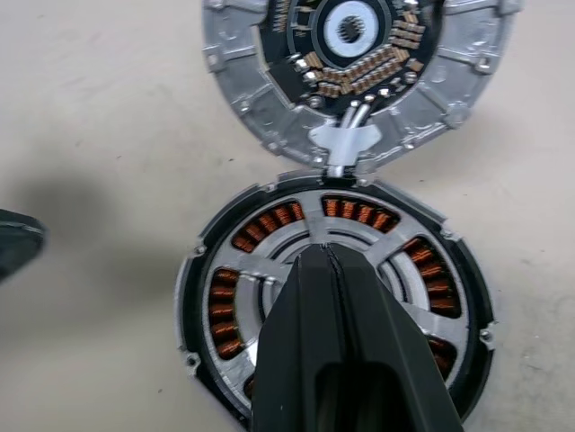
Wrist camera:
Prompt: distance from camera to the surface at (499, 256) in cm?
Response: 13.9 centimeters.

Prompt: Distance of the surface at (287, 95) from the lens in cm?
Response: 11.9 centimeters.

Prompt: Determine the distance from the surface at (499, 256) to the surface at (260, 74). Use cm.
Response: 11.5 centimeters.

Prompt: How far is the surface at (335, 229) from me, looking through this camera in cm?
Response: 12.1 centimeters.

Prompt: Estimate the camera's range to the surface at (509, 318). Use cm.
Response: 12.7 centimeters.

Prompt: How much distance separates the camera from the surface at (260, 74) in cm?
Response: 11.6 centimeters.

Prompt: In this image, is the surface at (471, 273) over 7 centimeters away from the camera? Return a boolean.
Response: True

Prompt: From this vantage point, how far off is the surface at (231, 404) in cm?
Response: 9.2 centimeters.

